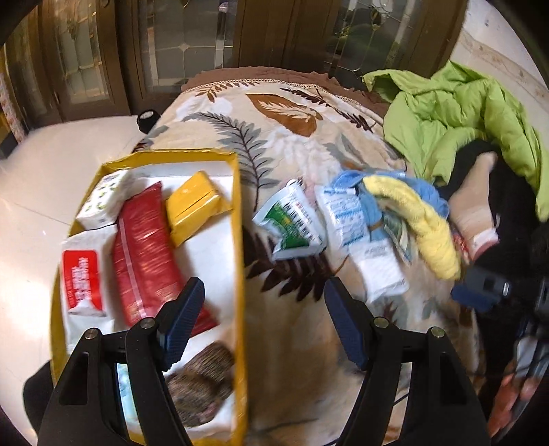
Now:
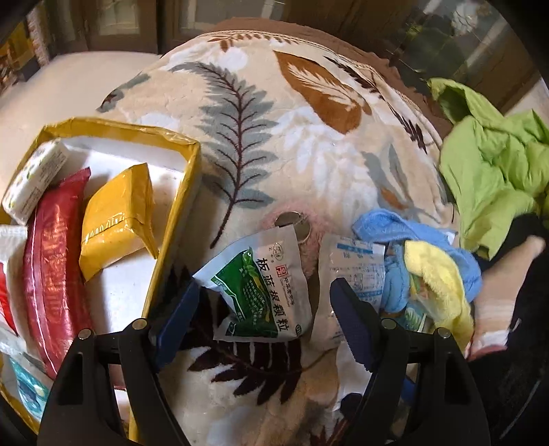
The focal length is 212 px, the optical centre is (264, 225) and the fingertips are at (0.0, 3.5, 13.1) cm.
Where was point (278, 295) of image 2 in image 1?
[302, 221]
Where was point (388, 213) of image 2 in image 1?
[350, 172]
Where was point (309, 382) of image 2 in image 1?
[343, 281]
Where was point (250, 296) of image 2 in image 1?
[286, 227]
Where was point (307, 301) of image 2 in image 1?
[319, 222]
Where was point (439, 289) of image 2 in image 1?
[396, 197]
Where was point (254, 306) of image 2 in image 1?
[290, 230]
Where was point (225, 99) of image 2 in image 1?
[231, 133]
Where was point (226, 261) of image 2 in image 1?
[268, 210]
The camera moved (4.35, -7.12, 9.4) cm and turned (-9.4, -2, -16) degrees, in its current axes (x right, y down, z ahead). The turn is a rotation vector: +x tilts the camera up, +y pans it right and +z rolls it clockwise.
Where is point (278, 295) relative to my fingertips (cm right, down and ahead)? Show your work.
In image 1: (302, 221)
Lens distortion: small
Without the rotation = (302, 221) rotated by (9.4, 2, 16) degrees = (315, 198)
Disparity in y = 198 - 295 = -97 px
Pixels from centre = 198 - 225 = -27 px
Depth = (focal length · move down - pixels from centre · move ahead) / disparity = (212 · (-7.12) - (-27) · 9.4) / (-97) = (-1509.44 - (-253.8)) / (-97) = -1255.64 / (-97) = 12.9 cm
Right of the camera ≈ 0.9 cm
Down from the camera ≈ 4.5 cm
Offset = (right, down, depth) - fingertips = (0.9, 4.5, 12.9) - (0.0, 3.5, 13.1) = (0.9, 1.0, -0.2) cm
Between the fingers? yes
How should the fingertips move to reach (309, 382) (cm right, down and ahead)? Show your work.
In image 1: (343, 281)
Lens distortion: too large to triangulate
Estimated depth ≈ 12.6 cm
Right of the camera ≈ 3.4 cm
Down from the camera ≈ 12.0 cm
Offset = (right, down, depth) - fingertips = (3.4, 12.0, 12.6) - (0.0, 3.5, 13.1) = (3.4, 8.5, -0.5) cm
Between the fingers? no
